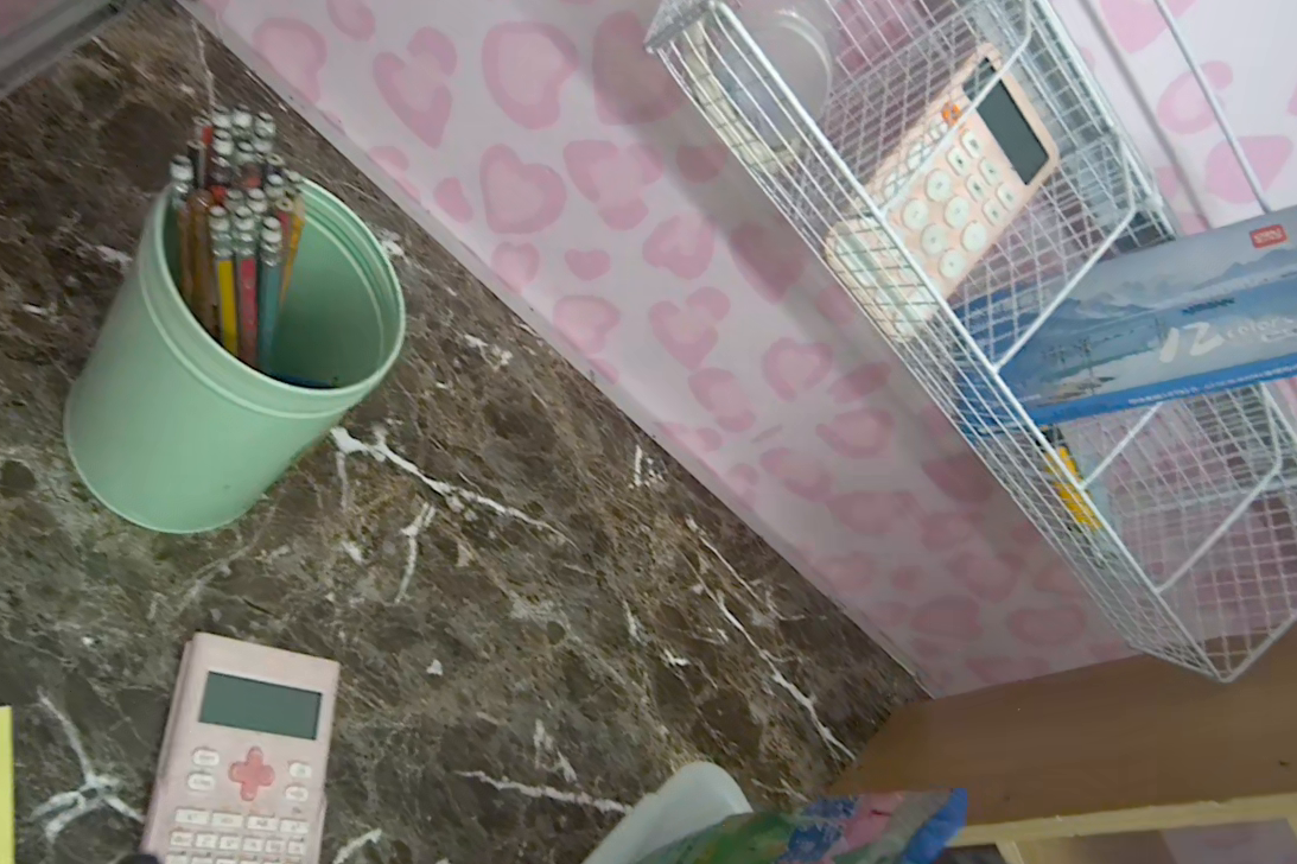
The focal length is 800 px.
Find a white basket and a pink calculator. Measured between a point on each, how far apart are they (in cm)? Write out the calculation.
White basket: pixel (694, 799), depth ~ 43.3 cm
Pink calculator: pixel (235, 814), depth ~ 36.5 cm
Gap in the image plane ~ 22.3 cm
Depth gap = 43.3 - 36.5 = 6.8 cm
Total distance = sqrt(gap in the image plane**2 + depth gap**2) = sqrt(22.3**2 + 6.8**2) = 23.3 cm
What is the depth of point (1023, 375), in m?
0.483
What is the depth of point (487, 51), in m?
0.549
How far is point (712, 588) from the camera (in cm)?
68.5
